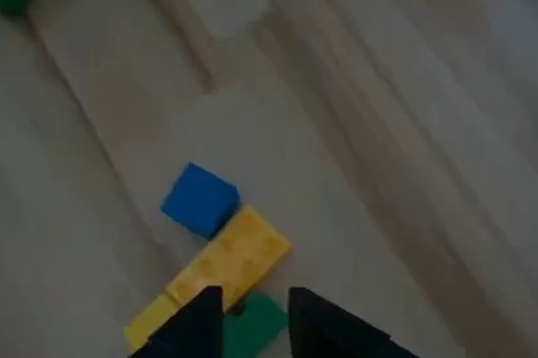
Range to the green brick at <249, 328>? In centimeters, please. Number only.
20.4
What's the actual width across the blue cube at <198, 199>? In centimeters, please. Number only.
3.5
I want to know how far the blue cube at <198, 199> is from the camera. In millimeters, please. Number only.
218
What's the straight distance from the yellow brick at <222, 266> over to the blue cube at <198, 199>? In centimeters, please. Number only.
3.6
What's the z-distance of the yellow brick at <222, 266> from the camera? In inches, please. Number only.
8.7
